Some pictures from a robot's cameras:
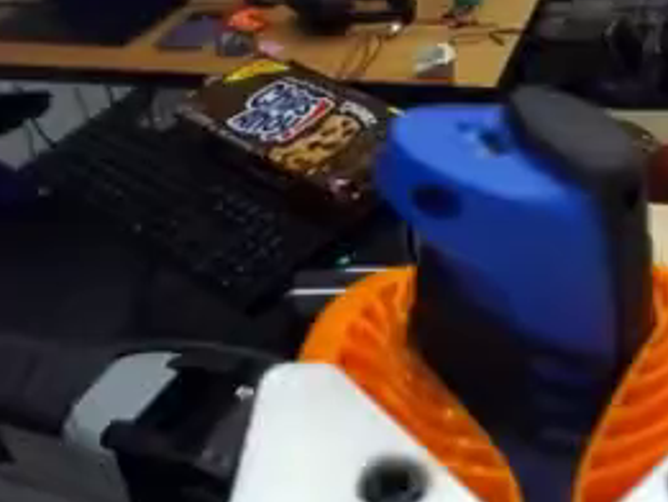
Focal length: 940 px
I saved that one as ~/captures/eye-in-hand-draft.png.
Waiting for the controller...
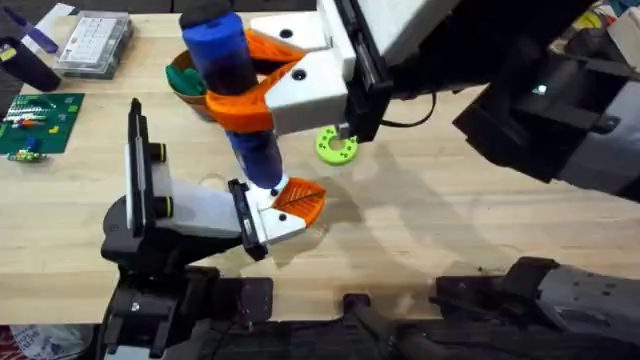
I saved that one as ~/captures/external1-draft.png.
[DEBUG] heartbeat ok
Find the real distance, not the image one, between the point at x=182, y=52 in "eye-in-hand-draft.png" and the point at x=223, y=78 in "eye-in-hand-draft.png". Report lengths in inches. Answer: about 23.3 in
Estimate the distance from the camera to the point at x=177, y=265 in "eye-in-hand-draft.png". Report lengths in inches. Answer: about 36.5 in
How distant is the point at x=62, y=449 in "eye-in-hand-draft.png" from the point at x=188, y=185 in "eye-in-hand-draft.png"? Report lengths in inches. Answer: about 24.4 in
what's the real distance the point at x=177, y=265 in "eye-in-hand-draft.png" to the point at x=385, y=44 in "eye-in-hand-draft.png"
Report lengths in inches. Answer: about 32.2 in
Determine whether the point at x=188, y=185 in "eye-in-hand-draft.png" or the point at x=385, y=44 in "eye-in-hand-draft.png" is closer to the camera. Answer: the point at x=188, y=185 in "eye-in-hand-draft.png"
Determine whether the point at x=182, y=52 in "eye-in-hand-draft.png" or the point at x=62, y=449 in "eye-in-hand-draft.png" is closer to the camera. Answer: the point at x=62, y=449 in "eye-in-hand-draft.png"
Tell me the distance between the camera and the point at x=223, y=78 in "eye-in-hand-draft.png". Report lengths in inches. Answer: about 44.2 in
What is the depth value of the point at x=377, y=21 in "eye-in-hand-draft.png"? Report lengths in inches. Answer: about 67.4 in
